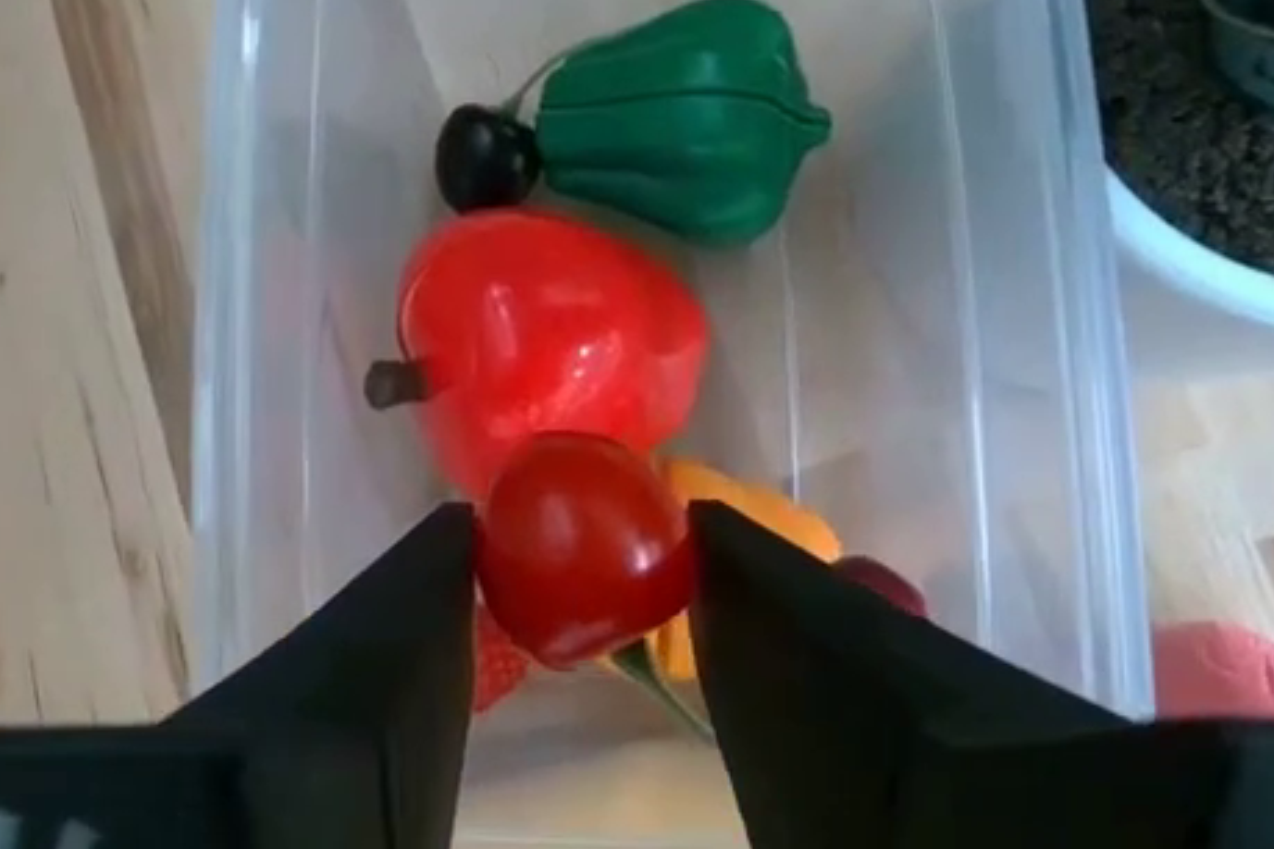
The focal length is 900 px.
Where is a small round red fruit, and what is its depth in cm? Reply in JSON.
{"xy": [578, 545], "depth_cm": 9.0}
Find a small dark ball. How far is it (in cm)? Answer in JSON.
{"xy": [487, 156], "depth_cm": 19.1}
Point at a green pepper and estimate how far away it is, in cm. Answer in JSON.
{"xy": [678, 120], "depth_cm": 17.0}
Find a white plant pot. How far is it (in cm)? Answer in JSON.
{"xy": [1239, 245], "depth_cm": 13.1}
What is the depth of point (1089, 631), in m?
0.115
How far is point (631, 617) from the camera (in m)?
0.091
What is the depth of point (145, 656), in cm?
20.9
